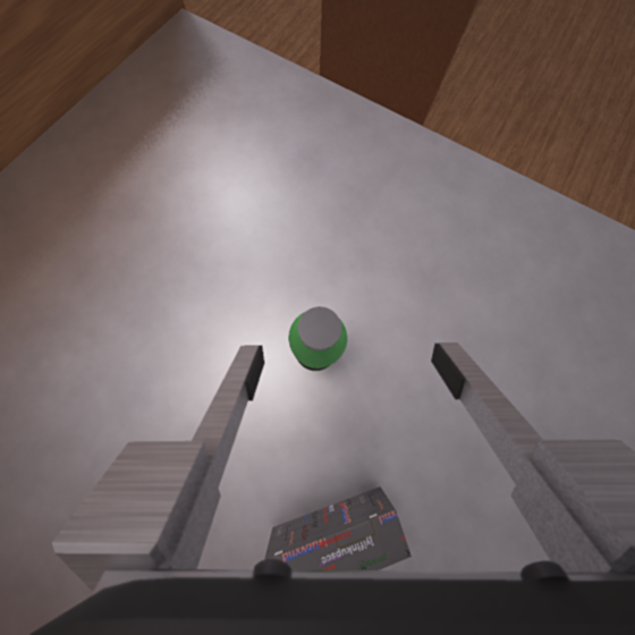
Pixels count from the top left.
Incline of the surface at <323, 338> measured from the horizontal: 0°
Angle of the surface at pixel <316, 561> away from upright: 90°
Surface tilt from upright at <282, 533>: 0°
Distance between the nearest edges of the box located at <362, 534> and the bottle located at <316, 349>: 0.14 m
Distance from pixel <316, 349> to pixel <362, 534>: 0.18 m
